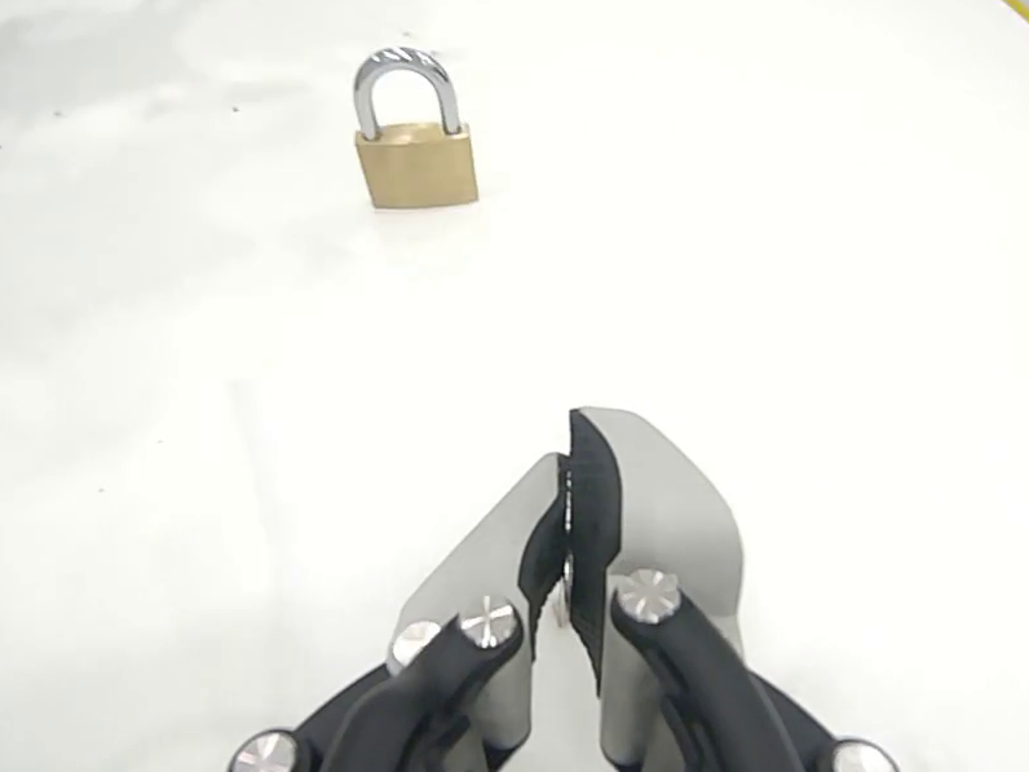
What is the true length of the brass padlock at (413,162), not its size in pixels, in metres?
I'd say 0.057 metres.
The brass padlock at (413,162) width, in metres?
0.040 metres
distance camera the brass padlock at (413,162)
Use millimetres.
240 millimetres or so.
